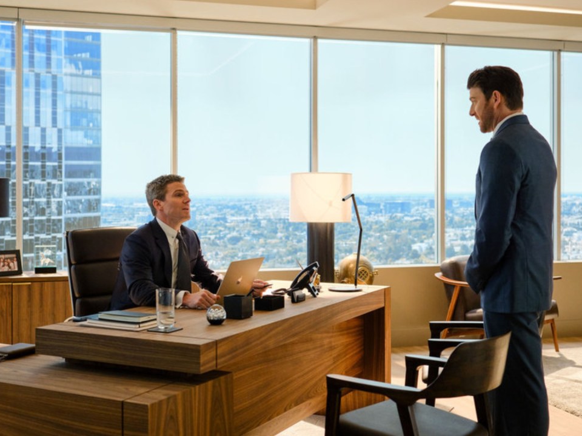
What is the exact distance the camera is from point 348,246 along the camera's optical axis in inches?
237

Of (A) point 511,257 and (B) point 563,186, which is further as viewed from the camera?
(B) point 563,186

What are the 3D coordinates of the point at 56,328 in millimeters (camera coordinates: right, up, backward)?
(-871, -410, -2402)

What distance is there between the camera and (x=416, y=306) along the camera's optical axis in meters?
6.05

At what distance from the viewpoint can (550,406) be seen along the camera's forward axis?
422cm

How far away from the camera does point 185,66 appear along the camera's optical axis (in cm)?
559

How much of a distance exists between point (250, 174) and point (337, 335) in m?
2.60

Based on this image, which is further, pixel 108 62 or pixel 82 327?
pixel 108 62

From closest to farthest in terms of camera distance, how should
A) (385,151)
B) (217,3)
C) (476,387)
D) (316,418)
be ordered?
(476,387) → (316,418) → (217,3) → (385,151)

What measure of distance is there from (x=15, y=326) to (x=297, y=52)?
329 cm

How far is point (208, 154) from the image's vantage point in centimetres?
566

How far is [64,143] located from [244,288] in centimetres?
301

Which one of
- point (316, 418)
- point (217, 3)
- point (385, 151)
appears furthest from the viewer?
point (385, 151)

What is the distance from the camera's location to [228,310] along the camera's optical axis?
8.73 feet

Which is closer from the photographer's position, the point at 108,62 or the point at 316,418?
the point at 316,418

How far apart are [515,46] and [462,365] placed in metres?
4.97

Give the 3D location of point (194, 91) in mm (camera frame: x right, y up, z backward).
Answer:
(-833, 1094, -5615)

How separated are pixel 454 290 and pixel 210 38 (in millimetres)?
2953

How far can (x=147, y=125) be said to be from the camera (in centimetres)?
550

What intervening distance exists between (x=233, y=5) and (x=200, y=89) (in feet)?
2.75

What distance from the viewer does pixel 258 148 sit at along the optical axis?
5787mm

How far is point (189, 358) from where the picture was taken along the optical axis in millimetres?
2153

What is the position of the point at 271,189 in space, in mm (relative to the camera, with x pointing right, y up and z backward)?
(-176, 252, -5837)
